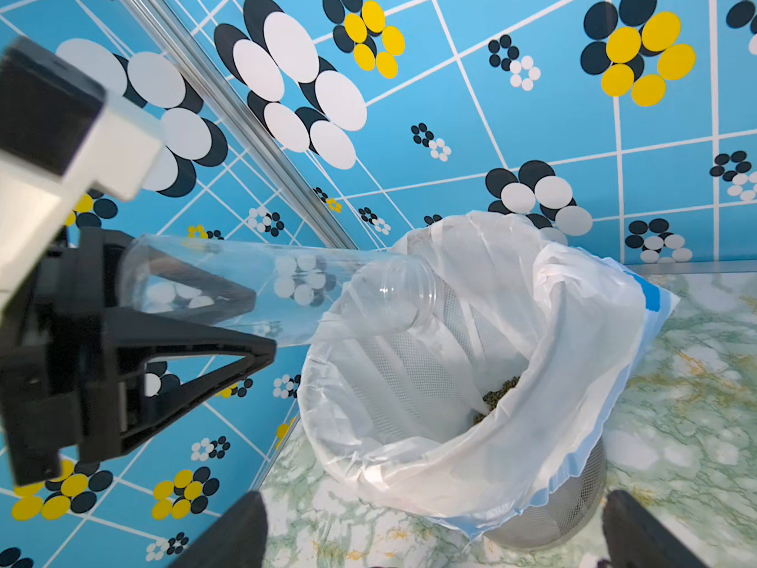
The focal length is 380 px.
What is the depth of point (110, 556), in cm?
55.9
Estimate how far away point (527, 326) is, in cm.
42.2
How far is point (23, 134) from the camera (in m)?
0.126
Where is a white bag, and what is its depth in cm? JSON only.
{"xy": [405, 380], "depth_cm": 43.9}
